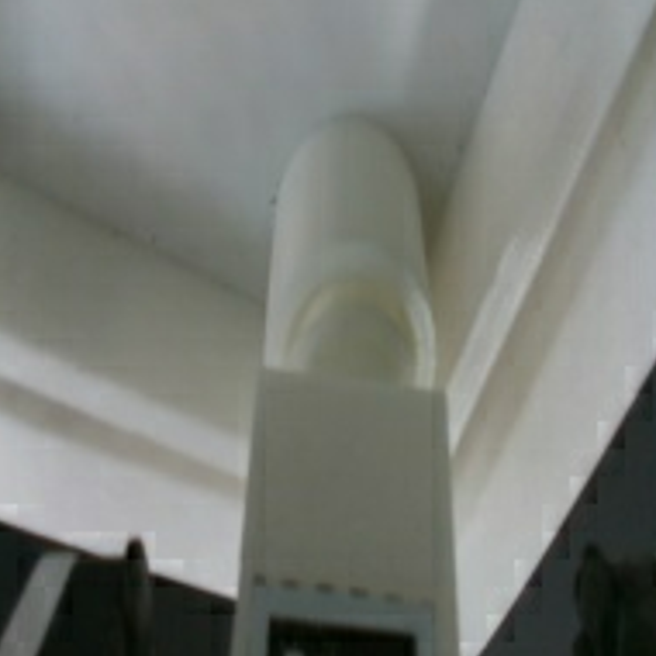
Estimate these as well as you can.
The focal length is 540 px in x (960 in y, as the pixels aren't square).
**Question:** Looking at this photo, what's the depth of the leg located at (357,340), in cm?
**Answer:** Roughly 9.5 centimeters.

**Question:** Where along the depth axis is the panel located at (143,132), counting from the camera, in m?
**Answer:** Roughly 0.118 meters from the viewpoint.

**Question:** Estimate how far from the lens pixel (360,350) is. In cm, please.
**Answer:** About 9.4 centimeters from the camera.

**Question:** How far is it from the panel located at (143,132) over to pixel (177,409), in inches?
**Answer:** Straight line: 1.4 inches.

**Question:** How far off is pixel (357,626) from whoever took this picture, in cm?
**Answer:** The camera is 7.3 centimeters from pixel (357,626).

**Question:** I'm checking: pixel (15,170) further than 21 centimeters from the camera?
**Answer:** No.

